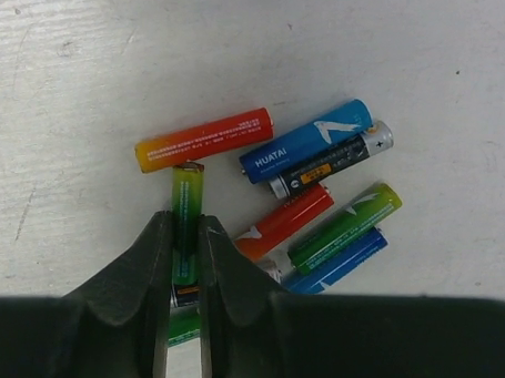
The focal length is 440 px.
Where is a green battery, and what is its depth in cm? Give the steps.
Location: (379, 202)
Endpoints: (294, 264), (393, 191)
Span in pixels = √((393 − 294)² + (264 − 191)²) = 123 px
True span ≈ 4.2 cm
Depth = focal length × true span / span in pixels = 440 × 4.2 / 123 = 15.0 cm
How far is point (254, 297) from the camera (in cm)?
7.7
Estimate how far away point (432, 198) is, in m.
0.161
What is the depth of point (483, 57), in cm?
14.3
